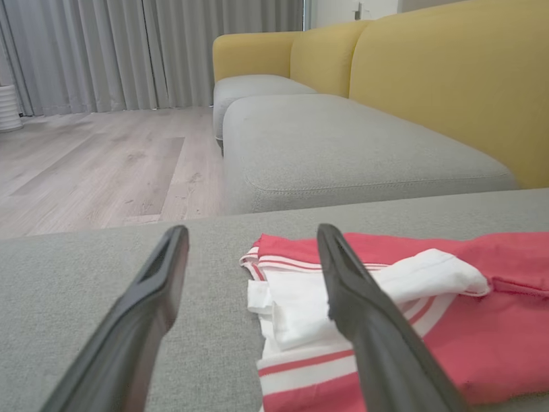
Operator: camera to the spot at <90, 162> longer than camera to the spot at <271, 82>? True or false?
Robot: False
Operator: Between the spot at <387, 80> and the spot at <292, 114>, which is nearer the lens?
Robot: Looking at the spot at <292, 114> and the spot at <387, 80>, what sits nearer the lens is the spot at <292, 114>.
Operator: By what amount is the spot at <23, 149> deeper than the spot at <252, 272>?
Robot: Seen from the camera, the spot at <23, 149> lies further off than the spot at <252, 272> by about 1.80 metres.
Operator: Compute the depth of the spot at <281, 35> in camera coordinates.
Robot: The estimated depth of the spot at <281, 35> from the camera is 2.58 metres.
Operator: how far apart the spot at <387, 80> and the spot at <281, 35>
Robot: As the crow flies, the spot at <387, 80> to the spot at <281, 35> is 1.66 metres.
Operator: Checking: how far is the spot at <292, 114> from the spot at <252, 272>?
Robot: The estimated distance from the spot at <252, 272> to the spot at <292, 114> is 0.82 metres.
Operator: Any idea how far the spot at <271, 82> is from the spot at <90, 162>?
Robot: Measured in 3D, the distance from the spot at <271, 82> to the spot at <90, 162> is 1.17 metres.
